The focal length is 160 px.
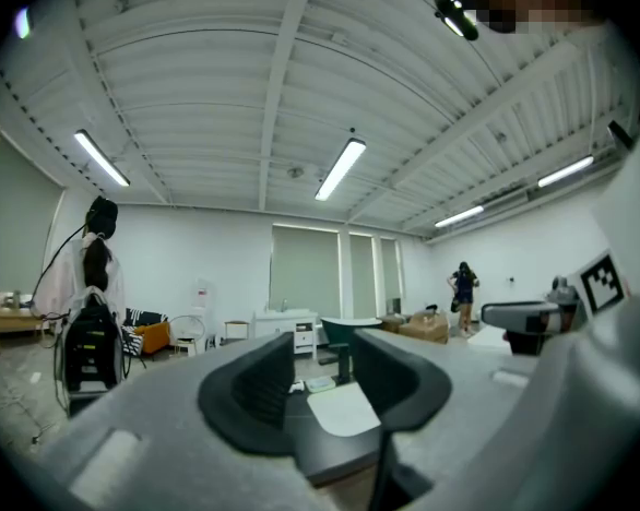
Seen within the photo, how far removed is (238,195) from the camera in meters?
2.77

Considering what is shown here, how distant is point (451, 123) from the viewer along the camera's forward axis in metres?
1.26

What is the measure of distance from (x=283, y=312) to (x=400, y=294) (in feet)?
10.28

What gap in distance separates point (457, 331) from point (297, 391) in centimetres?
414.5

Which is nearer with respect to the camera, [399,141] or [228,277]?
[399,141]

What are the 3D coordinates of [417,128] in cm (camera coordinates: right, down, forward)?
(111.6, -144.2, 143.4)

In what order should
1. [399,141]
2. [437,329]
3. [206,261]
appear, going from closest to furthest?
[399,141]
[437,329]
[206,261]

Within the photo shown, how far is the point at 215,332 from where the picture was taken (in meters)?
2.45

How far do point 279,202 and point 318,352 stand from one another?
2.94m

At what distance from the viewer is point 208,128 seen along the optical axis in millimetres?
1331

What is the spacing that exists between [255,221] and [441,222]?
4260 mm

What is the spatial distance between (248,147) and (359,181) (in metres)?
1.73

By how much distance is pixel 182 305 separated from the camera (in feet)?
7.73

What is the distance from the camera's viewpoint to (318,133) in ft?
5.27

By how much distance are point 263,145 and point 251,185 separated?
1083 mm

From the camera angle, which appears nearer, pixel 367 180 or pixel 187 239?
pixel 367 180

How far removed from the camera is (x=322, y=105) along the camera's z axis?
1259 millimetres

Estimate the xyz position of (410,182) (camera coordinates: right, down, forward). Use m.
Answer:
(1.546, -1.240, 2.498)

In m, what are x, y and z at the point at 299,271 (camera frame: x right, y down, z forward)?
(-0.409, 0.324, 3.342)

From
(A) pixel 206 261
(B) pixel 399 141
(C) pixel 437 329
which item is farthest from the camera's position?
(A) pixel 206 261

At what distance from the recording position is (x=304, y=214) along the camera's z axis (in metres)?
3.28

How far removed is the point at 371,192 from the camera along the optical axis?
282.7cm
